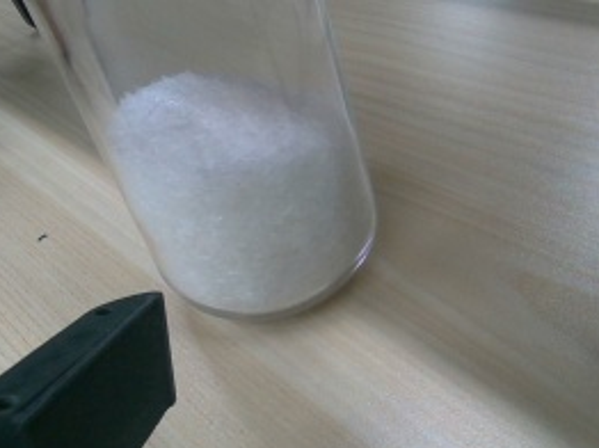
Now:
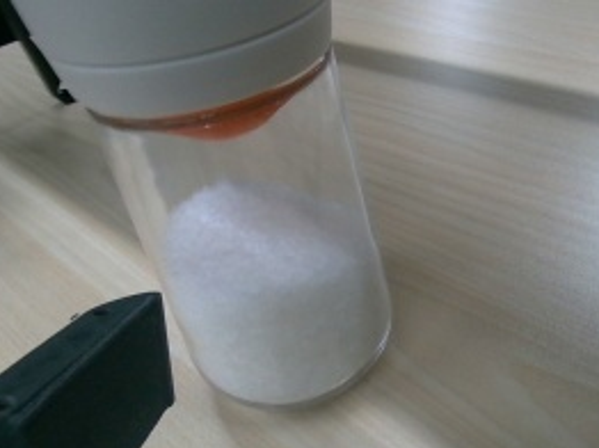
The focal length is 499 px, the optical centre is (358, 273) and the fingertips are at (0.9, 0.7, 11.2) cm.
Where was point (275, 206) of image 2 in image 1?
[239, 88]
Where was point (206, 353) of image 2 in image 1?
[166, 251]
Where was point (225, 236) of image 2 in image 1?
[179, 113]
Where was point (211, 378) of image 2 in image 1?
[174, 283]
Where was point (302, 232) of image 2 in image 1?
[269, 111]
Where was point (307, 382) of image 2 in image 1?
[279, 286]
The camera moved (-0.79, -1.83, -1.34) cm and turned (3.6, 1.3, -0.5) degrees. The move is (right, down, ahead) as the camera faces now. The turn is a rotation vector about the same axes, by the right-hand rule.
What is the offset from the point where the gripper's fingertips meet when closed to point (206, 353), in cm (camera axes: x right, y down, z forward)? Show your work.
Match in image 1: (166, 251)
Lens distortion: small
Without the rotation = (166, 251) rotated by (-3.6, -1.3, 0.5) degrees = (153, 281)
Shift in y = 281 − 353 = -72 px
Pixels from centre = 281 − 273 = 8 px
Depth = (focal length × move down − pixels from centre × move ahead) / shift = (499 × (-1.83) − 8 × (-1.34)) / (-72) = (-913.17 − (-10.72)) / (-72) = -902.45 / (-72) = 12.5 cm
Right of the camera = (x − centre x) × depth / focal length = (206 − 358) × 12.5 / 499 = -3.8 cm
Down from the camera = (y − centre y) × depth / focal length = (353 − 273) × 12.5 / 499 = 2.0 cm
From the fingertips = (right, down, depth) − fingertips = (-3.8, 2.0, 12.5) − (0.9, 0.7, 11.2) = (-4.7, 1.3, 1.3) cm
If I closed now, would that point be between the fingertips? maybe
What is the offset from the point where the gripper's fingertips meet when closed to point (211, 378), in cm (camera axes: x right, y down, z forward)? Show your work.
Match in image 1: (174, 283)
Lens distortion: small
Without the rotation = (174, 283) rotated by (-3.6, -1.3, 0.5) degrees = (160, 313)
Shift in y = 313 − 378 = -65 px
Pixels from centre = 313 − 273 = 40 px
Depth = (focal length × move down − pixels from centre × move ahead) / shift = (499 × (-1.83) − 40 × (-1.34)) / (-65) = (-913.17 − (-53.6)) / (-65) = -859.57 / (-65) = 13.2 cm
Right of the camera = (x − centre x) × depth / focal length = (211 − 358) × 13.2 / 499 = -3.9 cm
Down from the camera = (y − centre y) × depth / focal length = (378 − 273) × 13.2 / 499 = 2.8 cm
From the fingertips = (right, down, depth) − fingertips = (-3.9, 2.8, 13.2) − (0.9, 0.7, 11.2) = (-4.8, 2.1, 2.0) cm
If I closed now, would that point be between the fingertips? no
